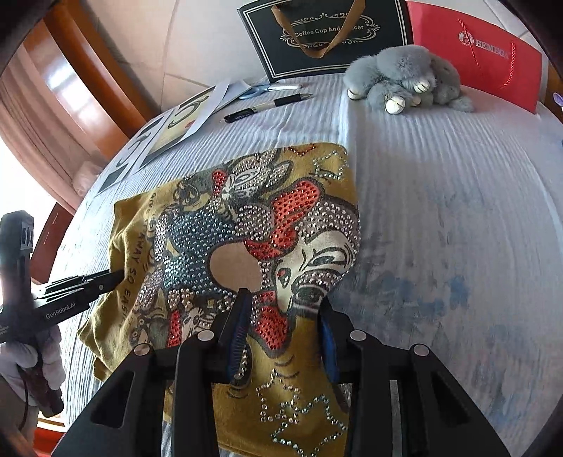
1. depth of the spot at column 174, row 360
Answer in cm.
6.6 centimetres
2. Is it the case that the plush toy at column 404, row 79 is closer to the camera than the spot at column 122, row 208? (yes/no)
yes
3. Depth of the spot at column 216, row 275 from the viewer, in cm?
14.3 centimetres
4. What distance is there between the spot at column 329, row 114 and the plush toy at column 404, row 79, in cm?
10.4 centimetres
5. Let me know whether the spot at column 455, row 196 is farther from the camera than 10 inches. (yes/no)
no
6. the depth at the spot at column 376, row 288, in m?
0.120 metres
